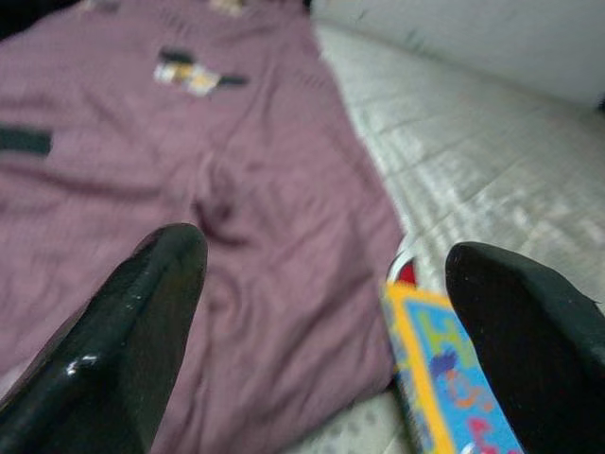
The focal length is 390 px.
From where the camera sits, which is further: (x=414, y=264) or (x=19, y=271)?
(x=414, y=264)

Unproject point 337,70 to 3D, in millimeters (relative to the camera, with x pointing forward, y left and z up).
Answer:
(878, -73, 356)

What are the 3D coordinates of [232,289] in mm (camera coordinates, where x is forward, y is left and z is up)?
(208, 39, -34)

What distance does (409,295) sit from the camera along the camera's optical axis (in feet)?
1.058

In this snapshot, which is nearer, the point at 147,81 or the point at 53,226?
the point at 53,226

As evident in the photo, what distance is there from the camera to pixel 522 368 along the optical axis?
71 mm

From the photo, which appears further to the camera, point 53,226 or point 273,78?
point 273,78

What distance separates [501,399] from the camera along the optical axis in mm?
78

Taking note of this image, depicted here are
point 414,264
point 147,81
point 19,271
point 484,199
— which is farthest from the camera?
point 484,199

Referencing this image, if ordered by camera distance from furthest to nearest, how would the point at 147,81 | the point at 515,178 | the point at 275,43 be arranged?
1. the point at 275,43
2. the point at 515,178
3. the point at 147,81

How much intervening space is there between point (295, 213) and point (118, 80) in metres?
0.333

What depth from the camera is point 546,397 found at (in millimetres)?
64

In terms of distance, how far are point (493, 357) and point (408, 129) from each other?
26.73 inches

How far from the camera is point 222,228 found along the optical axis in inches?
9.49

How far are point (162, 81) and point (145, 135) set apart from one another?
0.510 ft

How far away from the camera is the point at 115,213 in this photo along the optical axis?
0.292 meters

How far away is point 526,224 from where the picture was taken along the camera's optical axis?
0.548 metres

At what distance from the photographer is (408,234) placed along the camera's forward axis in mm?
440

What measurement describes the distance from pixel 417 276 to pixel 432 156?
32.2 centimetres

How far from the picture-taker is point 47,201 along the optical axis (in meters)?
0.285

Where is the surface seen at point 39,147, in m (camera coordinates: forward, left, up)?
(0.320, 0.221, 0.066)

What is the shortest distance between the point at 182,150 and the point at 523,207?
19.89 inches

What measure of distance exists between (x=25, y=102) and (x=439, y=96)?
2.878ft
